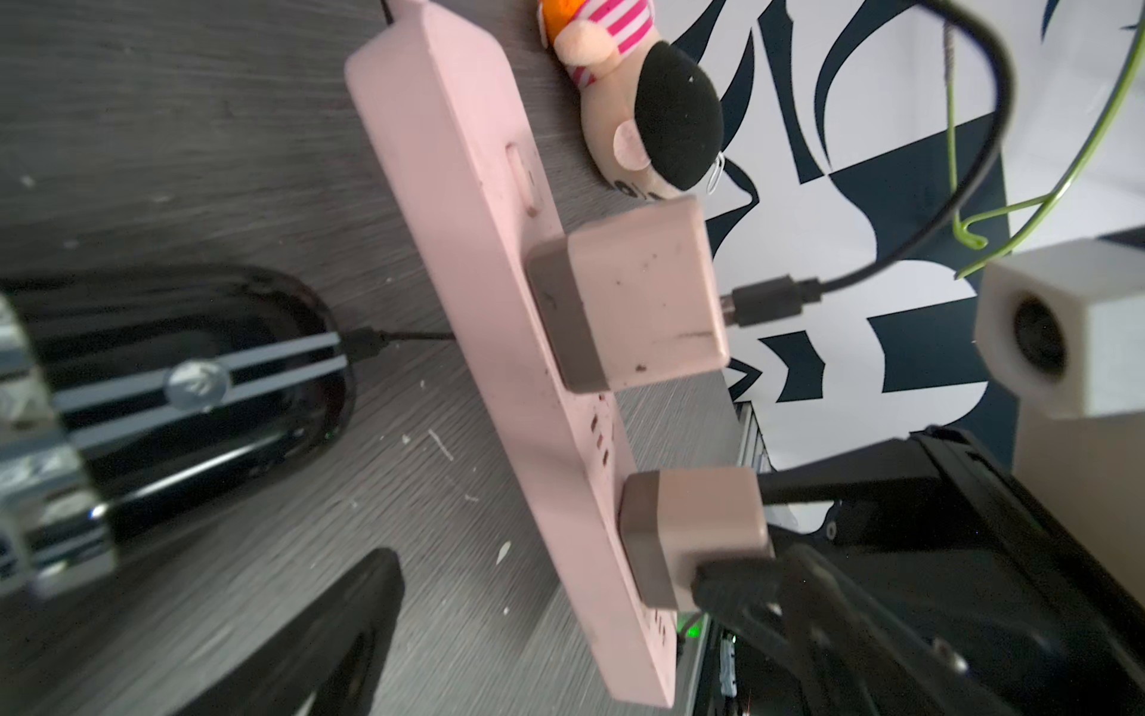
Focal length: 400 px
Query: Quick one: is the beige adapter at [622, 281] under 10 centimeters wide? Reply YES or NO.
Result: YES
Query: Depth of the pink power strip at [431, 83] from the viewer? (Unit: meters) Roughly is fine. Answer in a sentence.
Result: Seen from the camera, the pink power strip at [431, 83] lies at a depth of 0.08 meters.
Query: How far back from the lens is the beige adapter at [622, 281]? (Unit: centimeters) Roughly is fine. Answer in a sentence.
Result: The distance from the camera to the beige adapter at [622, 281] is 9 centimeters.
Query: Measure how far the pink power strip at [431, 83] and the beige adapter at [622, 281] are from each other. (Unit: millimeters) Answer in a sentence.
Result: Taking depth into account, the pink power strip at [431, 83] and the beige adapter at [622, 281] are 55 millimeters apart.
